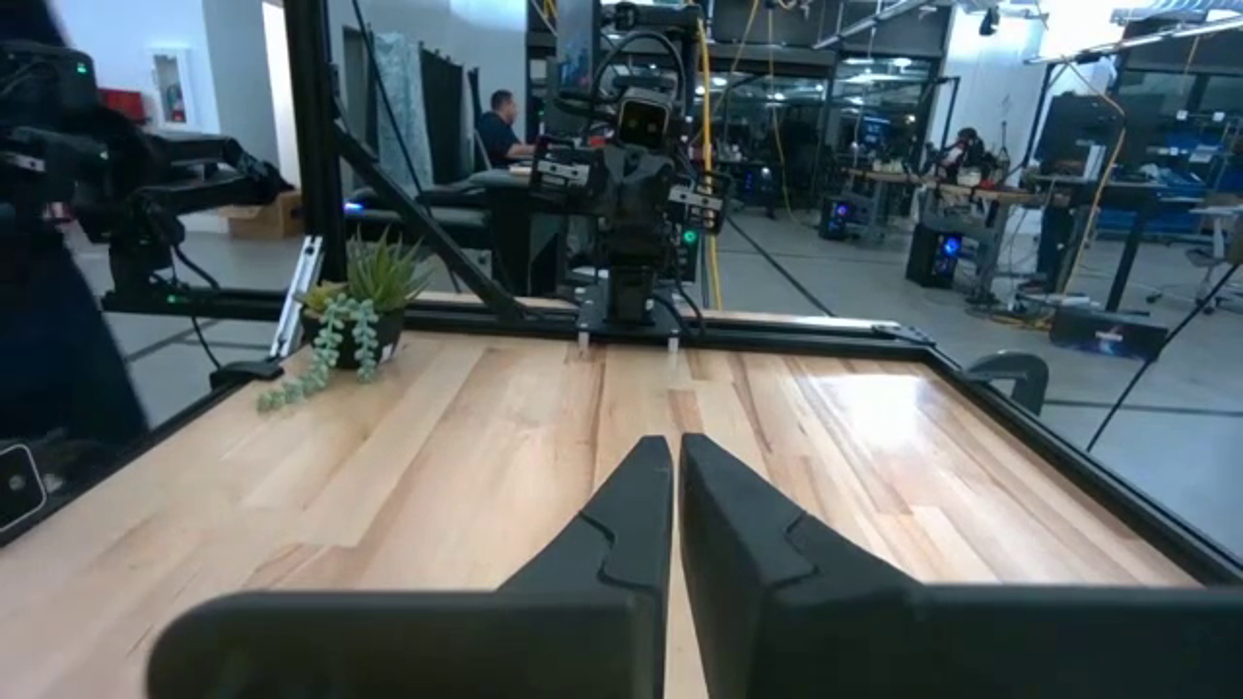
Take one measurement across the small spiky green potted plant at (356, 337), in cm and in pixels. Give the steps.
Physical size: about 9.1 cm
Endpoints: (304, 312), (391, 354)
Size in the image = sqrt((391 - 304)^2 + (354 - 312)^2) = 97 px
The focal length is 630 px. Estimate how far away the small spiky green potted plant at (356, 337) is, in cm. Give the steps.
Depth = focal length * physical size / size in the image = 630 * 9.1 / 97 = 59.1 cm
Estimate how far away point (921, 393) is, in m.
0.672
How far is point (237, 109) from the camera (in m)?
5.294
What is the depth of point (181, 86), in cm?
498.5
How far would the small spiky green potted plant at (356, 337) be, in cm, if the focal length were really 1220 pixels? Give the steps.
Depth = focal length * physical size / size in the image = 1220 * 9.1 / 97 = 114.5 cm
